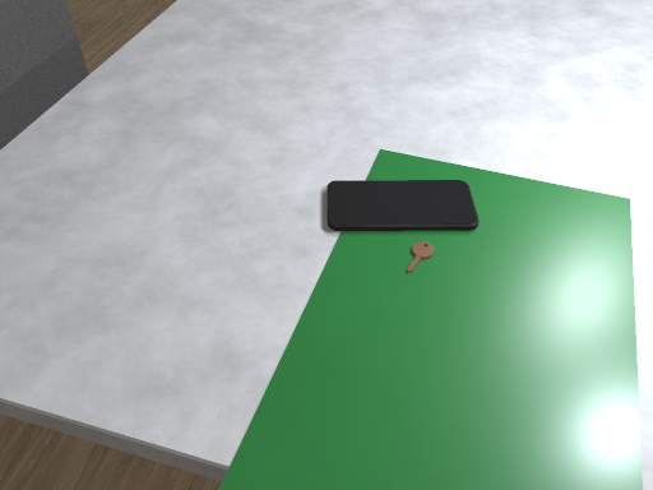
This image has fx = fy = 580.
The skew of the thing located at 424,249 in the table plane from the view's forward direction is 15 degrees.
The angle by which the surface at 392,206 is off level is 0 degrees.
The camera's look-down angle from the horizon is 45 degrees.
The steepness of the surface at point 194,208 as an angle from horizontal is 0 degrees.
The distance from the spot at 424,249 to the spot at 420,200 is 3in.
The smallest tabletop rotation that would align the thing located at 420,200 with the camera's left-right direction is 0 degrees.
